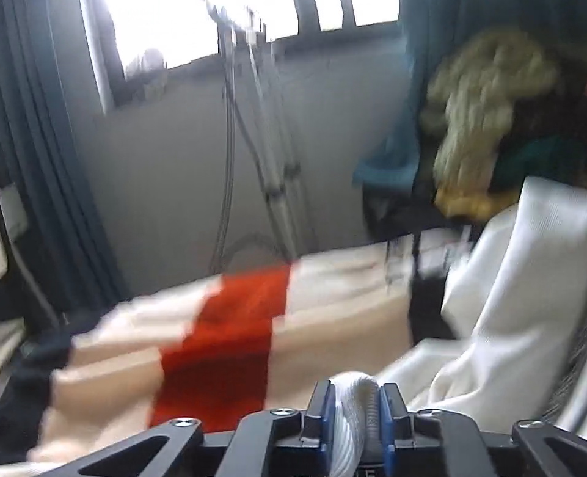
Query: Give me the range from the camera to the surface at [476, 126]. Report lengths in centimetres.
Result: 111
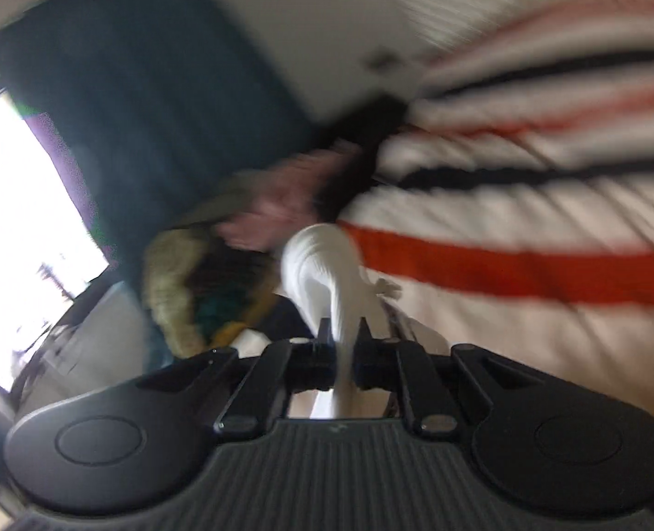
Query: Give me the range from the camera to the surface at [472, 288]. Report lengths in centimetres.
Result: 42
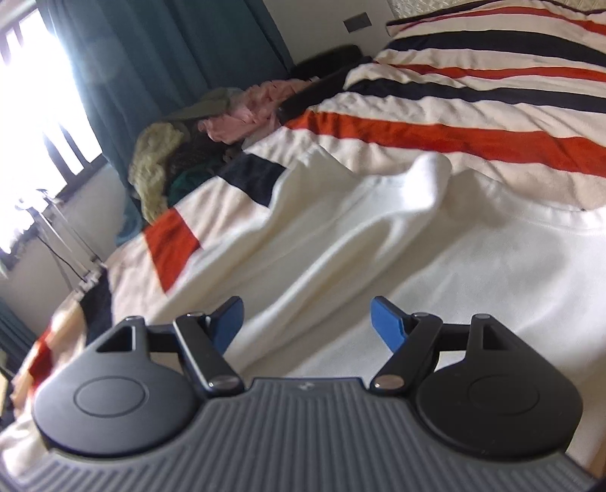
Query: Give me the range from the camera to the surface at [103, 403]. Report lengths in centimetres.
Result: 4
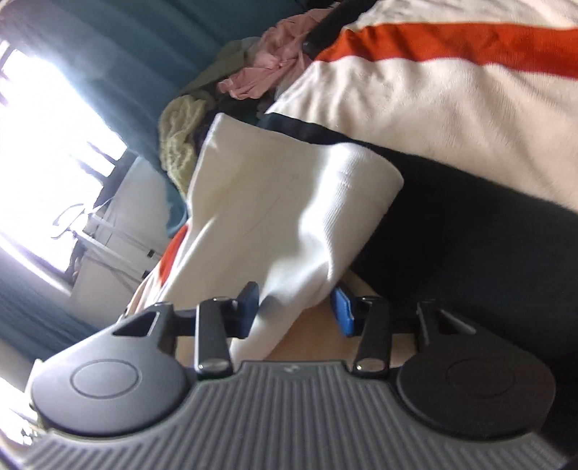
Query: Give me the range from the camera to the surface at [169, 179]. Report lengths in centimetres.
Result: 132
